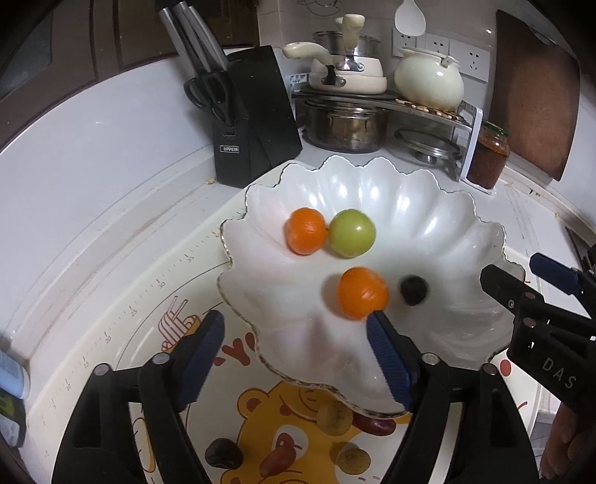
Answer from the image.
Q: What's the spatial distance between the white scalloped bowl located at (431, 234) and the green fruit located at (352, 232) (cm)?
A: I'd say 11.9 centimetres.
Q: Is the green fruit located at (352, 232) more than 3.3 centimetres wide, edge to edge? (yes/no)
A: Yes.
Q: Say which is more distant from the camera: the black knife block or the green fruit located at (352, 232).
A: The black knife block is farther.
